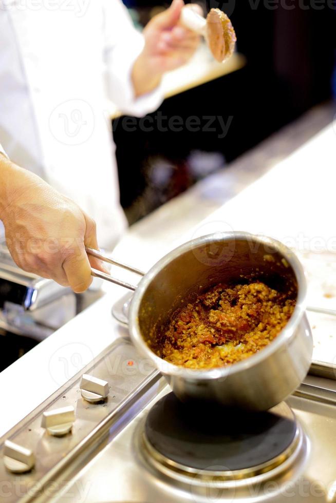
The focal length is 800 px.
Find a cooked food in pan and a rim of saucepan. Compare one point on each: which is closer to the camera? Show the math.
Cooked food in pan: pixel (225, 325), depth ≈ 81.8 cm
Rim of saucepan: pixel (238, 365), depth ≈ 69.0 cm
Depths: 69.0 < 81.8
Answer: rim of saucepan
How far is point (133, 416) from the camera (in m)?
0.804
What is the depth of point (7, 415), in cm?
83.2
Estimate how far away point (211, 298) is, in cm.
84.9
